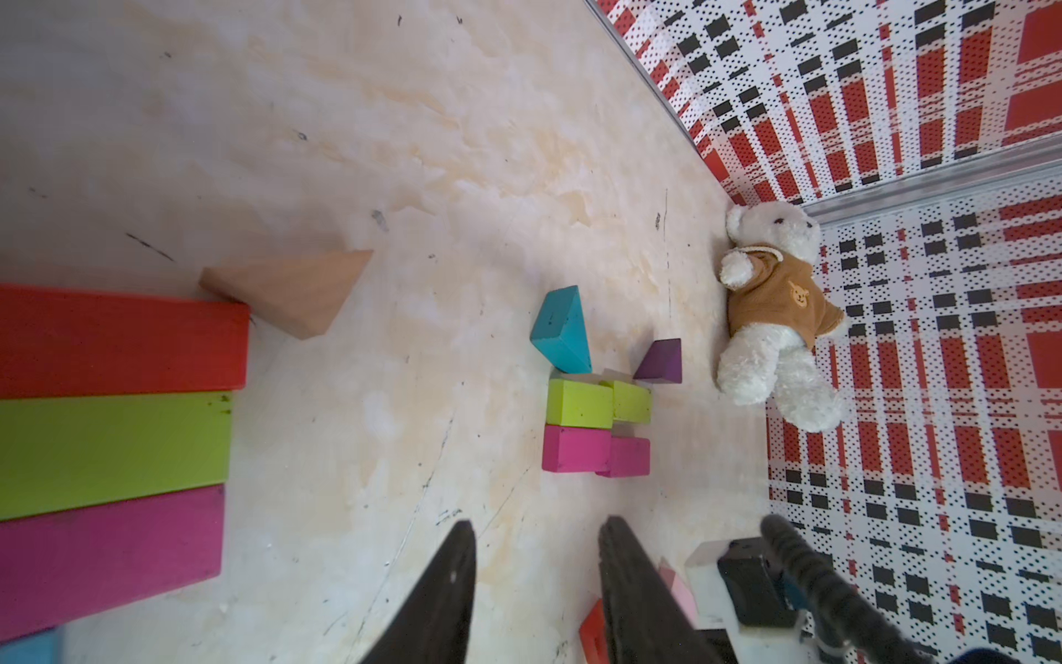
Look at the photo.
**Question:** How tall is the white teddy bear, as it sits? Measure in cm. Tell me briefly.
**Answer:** It's 10 centimetres tall.

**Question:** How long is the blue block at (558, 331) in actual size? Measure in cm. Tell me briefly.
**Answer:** around 5 centimetres

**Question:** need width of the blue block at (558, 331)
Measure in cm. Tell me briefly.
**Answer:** Roughly 4 centimetres.

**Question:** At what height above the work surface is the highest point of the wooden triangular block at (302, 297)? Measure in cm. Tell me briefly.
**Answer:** Its top is 3 centimetres up.

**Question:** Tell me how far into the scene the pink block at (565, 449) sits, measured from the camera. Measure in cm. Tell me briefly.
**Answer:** I'd estimate 25 centimetres.

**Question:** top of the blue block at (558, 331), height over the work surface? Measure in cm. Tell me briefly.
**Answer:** It reaches 3 centimetres.

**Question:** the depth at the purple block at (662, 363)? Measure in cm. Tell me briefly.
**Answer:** It's 35 centimetres away.

